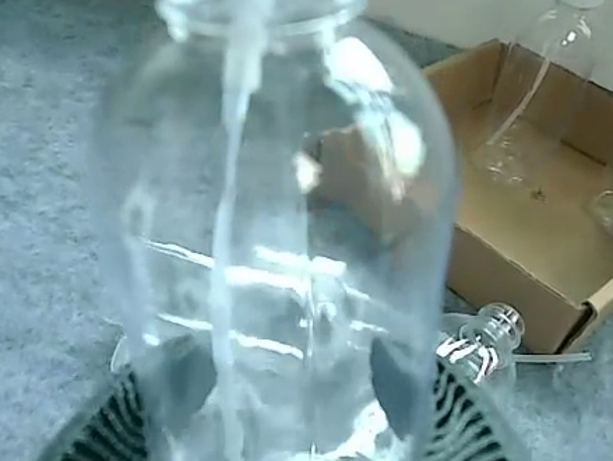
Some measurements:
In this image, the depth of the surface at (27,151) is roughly 0.34 m.
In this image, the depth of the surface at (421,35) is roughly 0.47 m.
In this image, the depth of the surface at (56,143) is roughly 0.34 m.
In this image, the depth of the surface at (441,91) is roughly 0.36 m.
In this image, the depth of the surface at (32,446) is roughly 0.22 m.
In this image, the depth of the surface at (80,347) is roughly 0.25 m.
